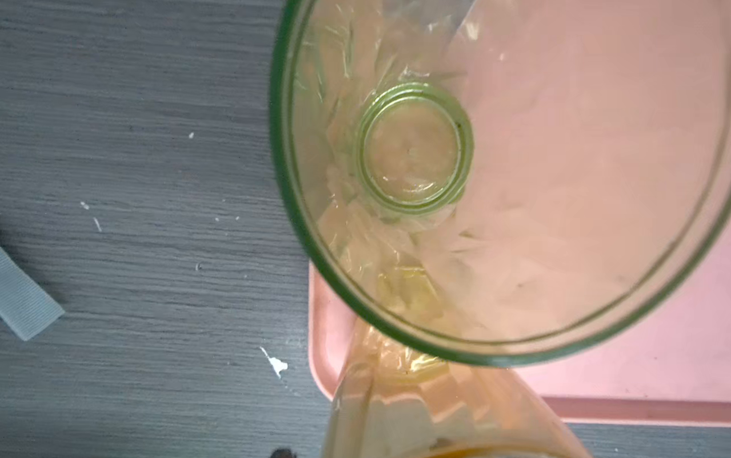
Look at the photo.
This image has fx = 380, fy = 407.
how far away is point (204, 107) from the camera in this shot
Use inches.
7.9 inches
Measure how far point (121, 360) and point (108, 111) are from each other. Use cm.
12.9 centimeters
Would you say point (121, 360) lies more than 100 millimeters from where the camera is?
yep
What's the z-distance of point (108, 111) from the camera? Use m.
0.199 meters
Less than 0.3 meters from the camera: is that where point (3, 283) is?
yep
